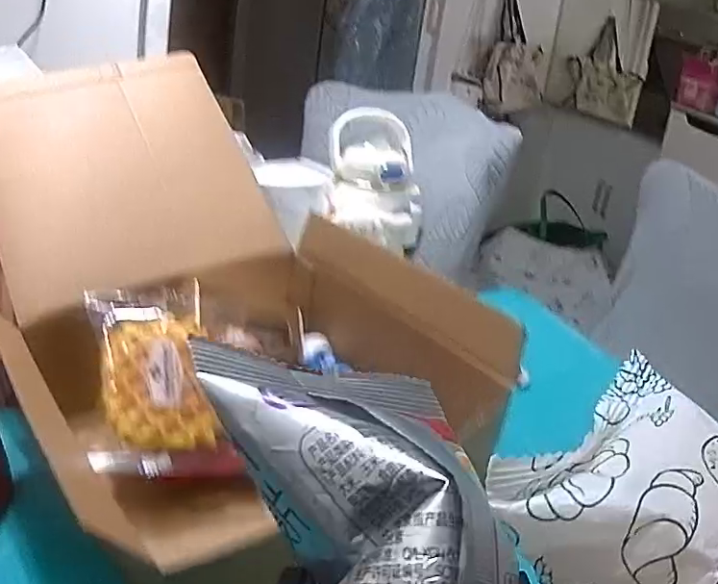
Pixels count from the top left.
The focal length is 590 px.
1. Which is farther away in this picture, the point at (x=677, y=150) or the point at (x=573, y=203)?
The point at (x=573, y=203)
2. From where this photo was taken, how far away is the point at (x=565, y=100)? Answer in feet.
About 7.6 feet
3. In terms of depth, which comes first from the camera: the point at (x=194, y=223) or the point at (x=539, y=258)?
The point at (x=194, y=223)
4. Can you estimate how far the point at (x=677, y=150) is from the point at (x=565, y=100)? Answer in feet.
About 2.7 feet
5. Estimate the true distance between the point at (x=472, y=150) and the point at (x=194, y=223). Answer in feet.
About 1.4 feet
6. Depth estimate for the point at (x=472, y=150), please. Answer in feet.
About 2.5 feet
